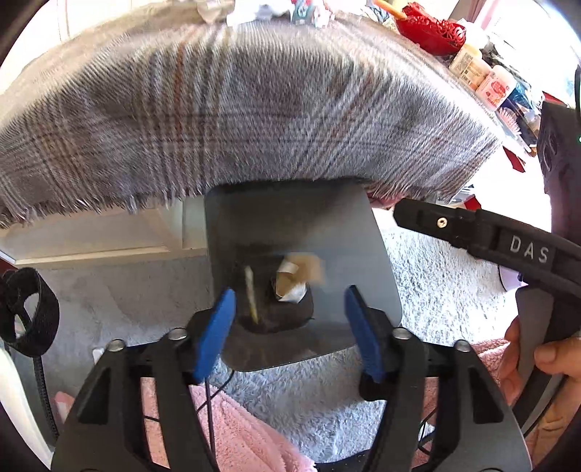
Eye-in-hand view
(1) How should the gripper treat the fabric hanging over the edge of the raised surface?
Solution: Avoid snagging or pulling it, since the things resting on top could be dragged off.
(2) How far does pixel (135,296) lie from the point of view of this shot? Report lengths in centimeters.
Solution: As far as I can tell, pixel (135,296) is 34.6 centimeters from the camera.
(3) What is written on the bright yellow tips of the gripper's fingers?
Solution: The inner tips of the gripper are blue, not yellow, and no writing can be seen on them.
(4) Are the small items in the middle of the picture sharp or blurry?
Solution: They look rather blurry, unlike the crisp weave of the cloth above.
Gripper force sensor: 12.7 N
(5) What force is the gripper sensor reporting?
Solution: 12.7 N
